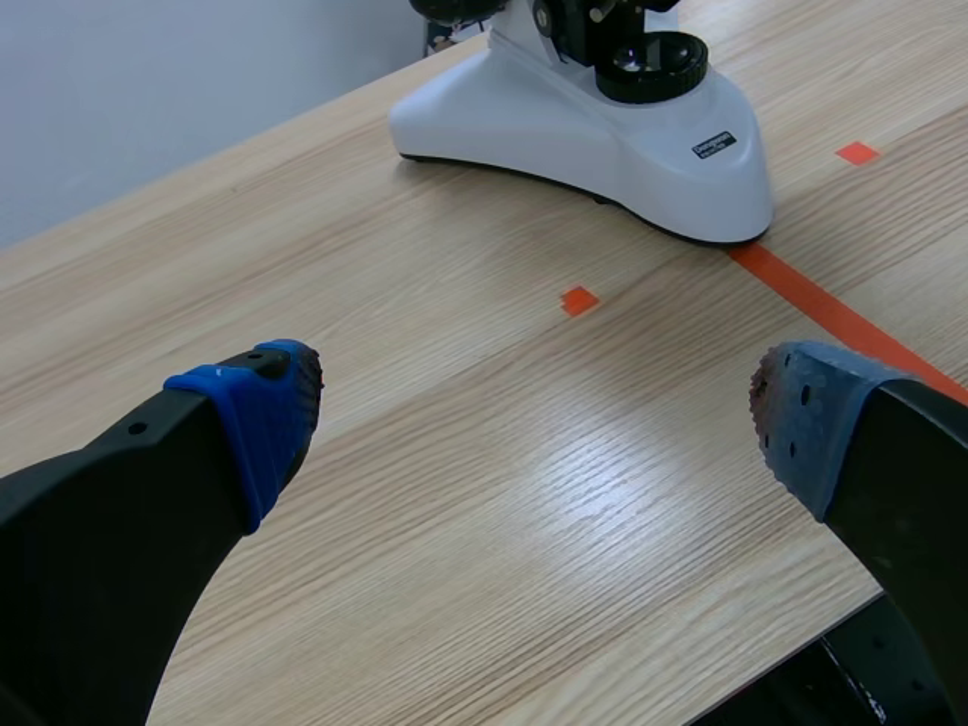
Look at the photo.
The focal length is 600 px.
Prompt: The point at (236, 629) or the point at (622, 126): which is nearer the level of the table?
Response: the point at (236, 629)

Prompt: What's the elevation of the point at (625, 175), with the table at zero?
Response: 0.037m

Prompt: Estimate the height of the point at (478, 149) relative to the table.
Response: 0.027m

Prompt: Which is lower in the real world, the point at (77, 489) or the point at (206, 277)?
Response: the point at (206, 277)

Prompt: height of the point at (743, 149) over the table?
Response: 0.053m

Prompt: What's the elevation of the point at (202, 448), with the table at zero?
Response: 0.196m

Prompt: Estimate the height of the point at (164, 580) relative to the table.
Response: 0.192m

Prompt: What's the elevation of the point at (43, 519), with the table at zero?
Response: 0.214m

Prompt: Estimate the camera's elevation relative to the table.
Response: 0.263m

